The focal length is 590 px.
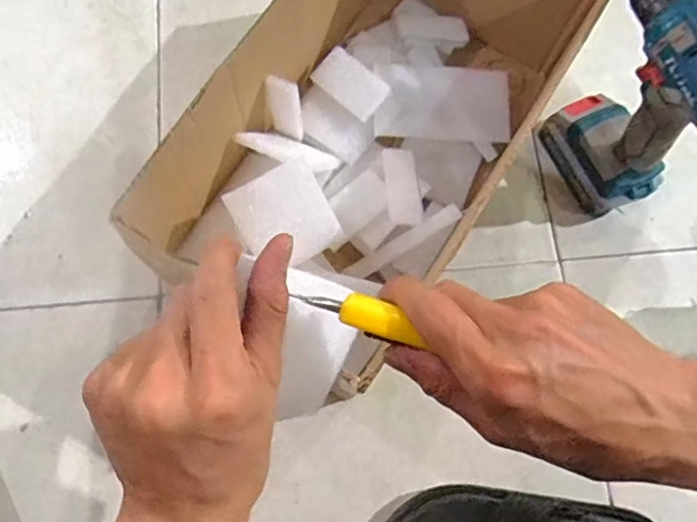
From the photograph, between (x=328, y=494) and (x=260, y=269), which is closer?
(x=260, y=269)

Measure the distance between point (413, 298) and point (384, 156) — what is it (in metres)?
0.33

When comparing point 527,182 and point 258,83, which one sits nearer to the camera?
point 258,83

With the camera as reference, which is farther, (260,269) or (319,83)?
(319,83)

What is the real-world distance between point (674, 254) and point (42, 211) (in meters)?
0.64

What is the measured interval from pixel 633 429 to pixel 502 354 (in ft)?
0.19

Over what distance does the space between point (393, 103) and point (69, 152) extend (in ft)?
1.14

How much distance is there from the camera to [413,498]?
0.53 m

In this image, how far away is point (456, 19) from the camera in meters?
0.62

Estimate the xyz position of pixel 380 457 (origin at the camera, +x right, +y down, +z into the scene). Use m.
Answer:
(0.029, 0.181, 0.546)

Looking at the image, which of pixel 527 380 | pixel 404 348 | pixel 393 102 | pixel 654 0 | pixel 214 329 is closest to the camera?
pixel 214 329

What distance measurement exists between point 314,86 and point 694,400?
46.5 centimetres

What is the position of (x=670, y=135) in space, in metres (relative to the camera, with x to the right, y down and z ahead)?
(0.269, -0.106, 0.513)

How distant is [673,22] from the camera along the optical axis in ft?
1.45

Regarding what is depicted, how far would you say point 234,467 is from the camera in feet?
0.73

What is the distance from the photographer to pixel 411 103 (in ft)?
1.95

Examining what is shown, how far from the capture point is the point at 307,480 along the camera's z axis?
0.54 m

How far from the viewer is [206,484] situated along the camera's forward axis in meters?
0.22

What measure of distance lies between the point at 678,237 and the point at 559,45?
228 mm

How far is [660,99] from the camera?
1.587 ft

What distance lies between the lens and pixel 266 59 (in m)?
0.51

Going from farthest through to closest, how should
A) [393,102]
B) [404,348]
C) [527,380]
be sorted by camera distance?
[393,102]
[404,348]
[527,380]

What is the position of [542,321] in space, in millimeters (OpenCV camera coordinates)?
(79, 25, 247)
